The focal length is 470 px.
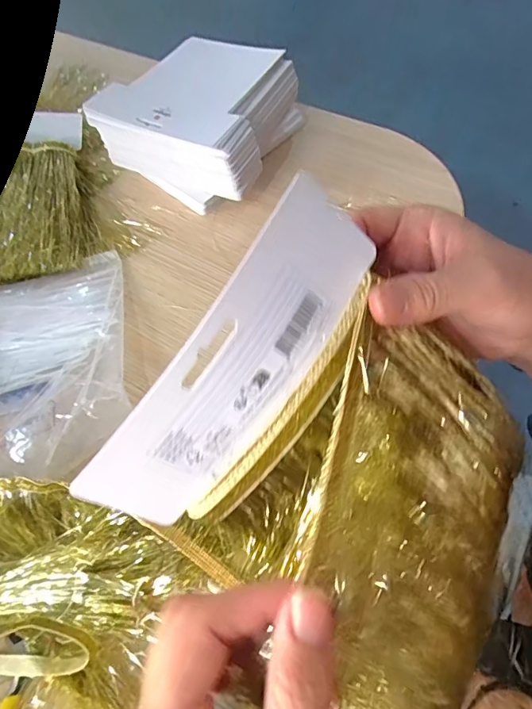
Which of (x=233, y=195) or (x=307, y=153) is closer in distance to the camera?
(x=233, y=195)

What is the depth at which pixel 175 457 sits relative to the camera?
202mm

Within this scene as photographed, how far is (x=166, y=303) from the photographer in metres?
0.445

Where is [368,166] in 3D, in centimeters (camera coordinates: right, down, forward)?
(11.5, -21.2, 52.4)

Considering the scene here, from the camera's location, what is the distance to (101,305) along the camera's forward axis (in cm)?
43.9

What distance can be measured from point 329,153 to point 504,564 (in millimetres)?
475

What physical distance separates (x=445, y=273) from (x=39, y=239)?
410 mm

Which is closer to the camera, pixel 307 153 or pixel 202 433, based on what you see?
pixel 202 433

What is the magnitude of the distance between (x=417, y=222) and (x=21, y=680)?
1.181ft

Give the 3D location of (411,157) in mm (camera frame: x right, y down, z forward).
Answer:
(162, -219, 518)

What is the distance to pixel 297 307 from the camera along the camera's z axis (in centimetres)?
19.7

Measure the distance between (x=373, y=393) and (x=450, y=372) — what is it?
57 mm

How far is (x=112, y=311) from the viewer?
0.436m

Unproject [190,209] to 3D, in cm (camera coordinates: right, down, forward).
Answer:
(-8.2, -15.8, 50.6)

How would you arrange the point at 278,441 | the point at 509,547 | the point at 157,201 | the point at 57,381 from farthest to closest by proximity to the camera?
the point at 157,201, the point at 509,547, the point at 57,381, the point at 278,441

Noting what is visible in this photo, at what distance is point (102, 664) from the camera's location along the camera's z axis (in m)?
0.291

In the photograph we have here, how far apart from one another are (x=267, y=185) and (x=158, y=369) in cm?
25.0

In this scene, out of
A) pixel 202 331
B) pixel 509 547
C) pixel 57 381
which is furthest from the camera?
pixel 509 547

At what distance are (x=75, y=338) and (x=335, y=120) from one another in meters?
0.396

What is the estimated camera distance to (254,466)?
207 millimetres

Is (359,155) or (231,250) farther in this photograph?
(359,155)

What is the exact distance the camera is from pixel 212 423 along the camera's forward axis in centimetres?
20.0

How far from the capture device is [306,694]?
0.144 m
